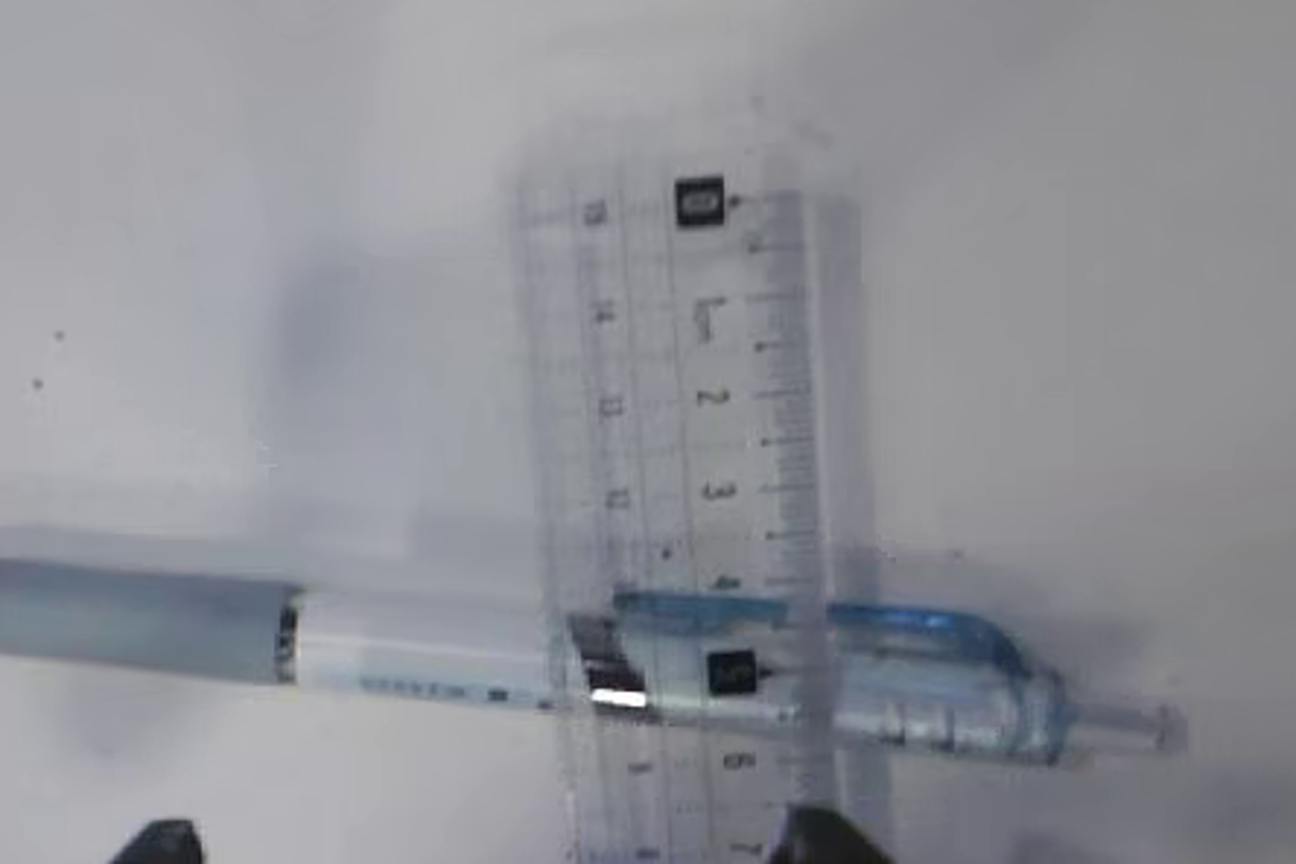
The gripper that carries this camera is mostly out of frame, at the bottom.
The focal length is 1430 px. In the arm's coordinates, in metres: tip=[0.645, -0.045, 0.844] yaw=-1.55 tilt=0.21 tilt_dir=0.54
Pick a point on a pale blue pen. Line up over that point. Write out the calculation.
Pale blue pen: pixel (430, 637)
Where the gripper would land: (509, 691)
Offset right in the picture: about -0.009 m
Offset up in the picture: about 0.005 m
Picture right, in the arm's axes = (cos(yaw), sin(yaw)) = (cos(-1.55), sin(-1.55)) = (0.021, -1.000)
Picture up, in the arm's axes = (-sin(yaw), cos(yaw)) = (1.000, 0.021)
Move = offset right * picture right + offset up * picture up = -0.009 * (0.021, -1.000) + 0.005 * (1.000, 0.021) = (0.005, 0.009) m
Goal = tip + move = (0.645, -0.045) + (0.005, 0.009) = (0.650, -0.036) m
Length of the move = sqrt(0.005^2 + 0.009^2) = 0.010 m
Lined up before the move (within 0.02 m)? 0.010 < 0.02, so yes
